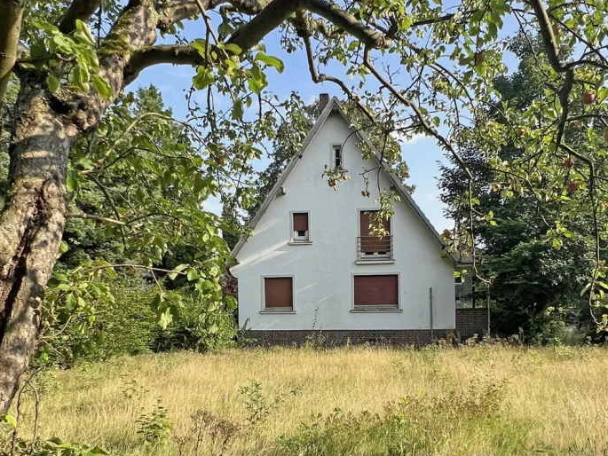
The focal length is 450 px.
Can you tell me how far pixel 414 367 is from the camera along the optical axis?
979cm

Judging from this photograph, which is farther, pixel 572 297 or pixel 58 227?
pixel 572 297

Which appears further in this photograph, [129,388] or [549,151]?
[129,388]

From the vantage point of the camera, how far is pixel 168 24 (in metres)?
2.88

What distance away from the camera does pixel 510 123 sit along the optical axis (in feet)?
13.3

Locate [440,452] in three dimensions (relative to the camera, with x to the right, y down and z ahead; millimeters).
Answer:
(1393, 2281, 4528)

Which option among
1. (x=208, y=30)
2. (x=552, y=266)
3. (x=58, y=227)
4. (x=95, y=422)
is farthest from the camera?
(x=552, y=266)

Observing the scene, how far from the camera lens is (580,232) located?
15792 millimetres

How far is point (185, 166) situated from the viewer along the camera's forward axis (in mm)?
3038

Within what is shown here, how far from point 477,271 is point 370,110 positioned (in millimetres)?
2025

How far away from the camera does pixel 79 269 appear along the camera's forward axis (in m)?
2.25

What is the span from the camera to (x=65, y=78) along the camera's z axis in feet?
8.10

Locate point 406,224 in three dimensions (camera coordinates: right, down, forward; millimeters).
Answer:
(3905, -119, 17020)

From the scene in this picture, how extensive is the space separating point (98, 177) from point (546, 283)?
16.7m

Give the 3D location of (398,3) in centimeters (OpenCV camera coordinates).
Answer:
(61, -145, 287)

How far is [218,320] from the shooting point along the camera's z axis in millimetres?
2576

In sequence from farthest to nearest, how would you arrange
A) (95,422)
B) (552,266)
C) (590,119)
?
(552,266)
(95,422)
(590,119)

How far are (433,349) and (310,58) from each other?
1039 cm

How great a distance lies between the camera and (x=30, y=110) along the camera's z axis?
2107 millimetres

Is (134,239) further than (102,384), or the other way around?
(102,384)

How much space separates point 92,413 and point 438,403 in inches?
178

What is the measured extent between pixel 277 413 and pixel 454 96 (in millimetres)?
4505

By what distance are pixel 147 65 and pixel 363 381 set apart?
7.06 metres
